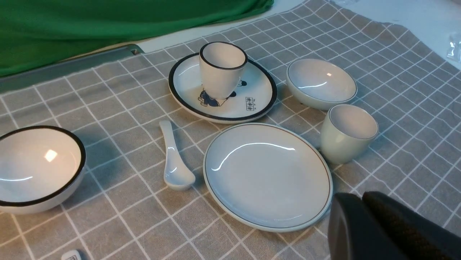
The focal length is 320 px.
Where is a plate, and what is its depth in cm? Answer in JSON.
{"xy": [268, 175], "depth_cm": 46.4}
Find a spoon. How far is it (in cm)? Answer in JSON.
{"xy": [178, 175], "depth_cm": 43.4}
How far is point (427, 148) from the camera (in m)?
0.568
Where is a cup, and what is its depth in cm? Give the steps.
Pixel: (223, 61)
Edge pixels: (207, 94), (228, 43)
Span in the image = √((228 - 207)² + (94 - 43)²) = 55 px
Physical span ≈ 9.0 cm
Distance from the camera = focal length × physical span / span in the image = 320 × 9.0 / 55 = 52.4 cm
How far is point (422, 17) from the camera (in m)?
0.958
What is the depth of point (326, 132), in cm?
47.2
